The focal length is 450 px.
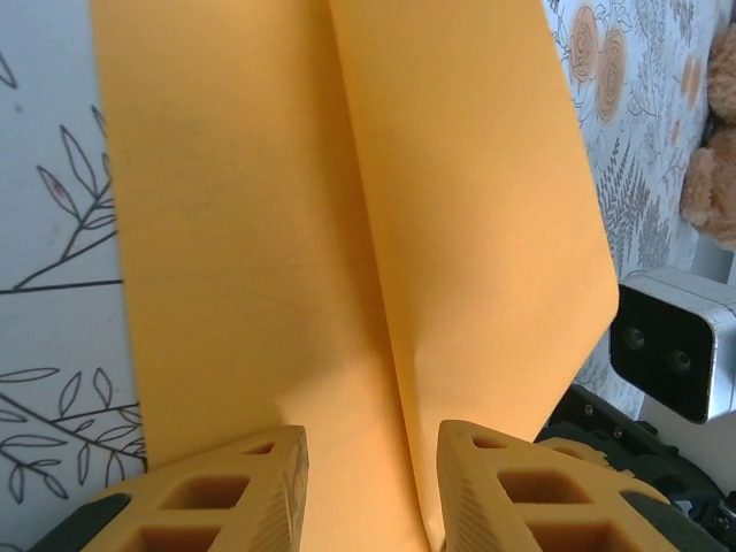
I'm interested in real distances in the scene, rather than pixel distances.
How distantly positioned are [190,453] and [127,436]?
13 mm

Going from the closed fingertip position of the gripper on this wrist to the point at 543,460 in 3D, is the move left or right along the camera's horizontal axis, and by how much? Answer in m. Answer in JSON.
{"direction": "right", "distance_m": 0.027}

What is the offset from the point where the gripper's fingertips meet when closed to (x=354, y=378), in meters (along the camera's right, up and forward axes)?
(-0.004, 0.010, 0.017)

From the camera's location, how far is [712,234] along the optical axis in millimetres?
423

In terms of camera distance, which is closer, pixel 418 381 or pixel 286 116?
pixel 286 116

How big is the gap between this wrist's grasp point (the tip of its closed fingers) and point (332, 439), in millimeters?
18

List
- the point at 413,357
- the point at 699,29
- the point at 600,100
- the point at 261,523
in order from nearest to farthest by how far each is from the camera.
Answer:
the point at 261,523 → the point at 413,357 → the point at 600,100 → the point at 699,29

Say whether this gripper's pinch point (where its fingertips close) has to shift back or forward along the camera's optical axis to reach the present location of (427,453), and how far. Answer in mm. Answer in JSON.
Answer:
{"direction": "forward", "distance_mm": 28}

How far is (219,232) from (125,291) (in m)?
0.017

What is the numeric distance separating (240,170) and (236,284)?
0.78 inches

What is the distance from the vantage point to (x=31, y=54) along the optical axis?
0.175 feet

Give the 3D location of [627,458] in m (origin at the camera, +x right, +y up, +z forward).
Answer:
(0.097, -0.067, 0.165)

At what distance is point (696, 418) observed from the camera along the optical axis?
147 millimetres

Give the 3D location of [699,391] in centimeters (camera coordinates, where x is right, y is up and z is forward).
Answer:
(10.8, -3.7, 14.3)

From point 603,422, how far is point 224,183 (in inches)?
7.17

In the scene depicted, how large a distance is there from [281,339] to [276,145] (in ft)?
0.123

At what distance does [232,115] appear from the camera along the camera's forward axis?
0.241 ft

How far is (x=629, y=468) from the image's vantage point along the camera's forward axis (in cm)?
15.5

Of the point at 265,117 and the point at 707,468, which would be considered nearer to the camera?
the point at 265,117

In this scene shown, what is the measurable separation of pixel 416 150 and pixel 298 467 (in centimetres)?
6.6

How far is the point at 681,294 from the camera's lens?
0.485ft

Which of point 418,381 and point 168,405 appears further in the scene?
point 418,381

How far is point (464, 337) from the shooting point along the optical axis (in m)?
0.112

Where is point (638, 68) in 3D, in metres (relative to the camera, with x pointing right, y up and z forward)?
(0.144, 0.108, 0.234)

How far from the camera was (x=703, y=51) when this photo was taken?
349mm

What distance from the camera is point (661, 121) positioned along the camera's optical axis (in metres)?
0.294

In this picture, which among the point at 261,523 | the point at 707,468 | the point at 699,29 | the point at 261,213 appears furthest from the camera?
the point at 699,29
